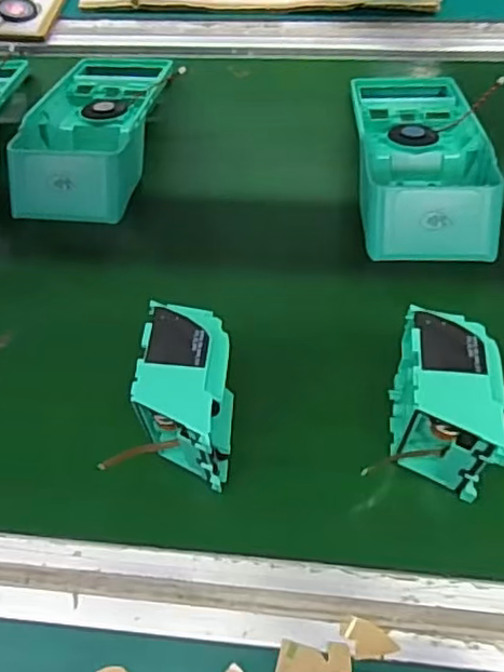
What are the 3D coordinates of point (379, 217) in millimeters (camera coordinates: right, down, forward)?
(77, -72, 390)

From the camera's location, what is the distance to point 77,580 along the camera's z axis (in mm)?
330

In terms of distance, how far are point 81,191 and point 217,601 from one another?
25.8 centimetres

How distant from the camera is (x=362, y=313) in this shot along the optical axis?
40.1 cm

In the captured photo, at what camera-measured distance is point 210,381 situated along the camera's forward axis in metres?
0.306

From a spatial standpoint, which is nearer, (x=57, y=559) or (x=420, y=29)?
(x=57, y=559)

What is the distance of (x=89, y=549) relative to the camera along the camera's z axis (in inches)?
13.35

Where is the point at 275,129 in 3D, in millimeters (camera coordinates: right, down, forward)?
(19, -164, 497)

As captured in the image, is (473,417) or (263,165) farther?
(263,165)

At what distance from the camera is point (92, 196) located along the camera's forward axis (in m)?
0.416

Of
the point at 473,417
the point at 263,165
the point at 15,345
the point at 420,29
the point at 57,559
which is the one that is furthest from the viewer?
the point at 420,29

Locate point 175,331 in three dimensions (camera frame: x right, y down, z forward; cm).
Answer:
(-3.7, -0.3, 31.6)

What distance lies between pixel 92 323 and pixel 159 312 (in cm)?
9.2

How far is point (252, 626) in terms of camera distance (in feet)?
1.041

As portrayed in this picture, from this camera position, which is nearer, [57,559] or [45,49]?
[57,559]

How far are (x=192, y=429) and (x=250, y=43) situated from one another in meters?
0.387

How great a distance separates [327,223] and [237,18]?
0.234 meters

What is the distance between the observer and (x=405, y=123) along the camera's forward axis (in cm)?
45.9

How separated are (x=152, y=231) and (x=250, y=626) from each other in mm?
249

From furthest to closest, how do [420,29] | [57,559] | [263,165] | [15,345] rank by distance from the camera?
1. [420,29]
2. [263,165]
3. [15,345]
4. [57,559]

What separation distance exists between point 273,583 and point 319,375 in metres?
0.115

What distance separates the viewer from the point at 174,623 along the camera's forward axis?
1.042 ft

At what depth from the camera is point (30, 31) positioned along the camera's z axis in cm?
55.0
